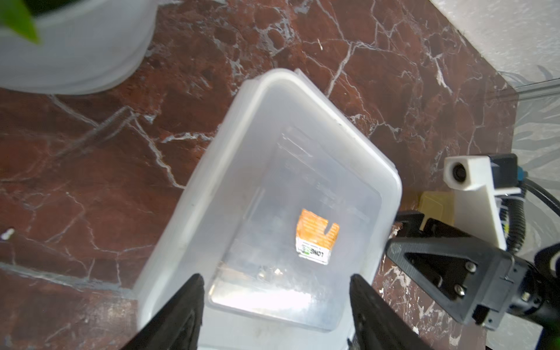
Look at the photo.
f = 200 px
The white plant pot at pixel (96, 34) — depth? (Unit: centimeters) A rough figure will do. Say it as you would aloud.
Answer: seven centimetres
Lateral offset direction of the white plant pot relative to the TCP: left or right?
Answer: left
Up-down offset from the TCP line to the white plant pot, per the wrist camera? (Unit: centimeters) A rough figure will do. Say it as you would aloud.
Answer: up: ten centimetres
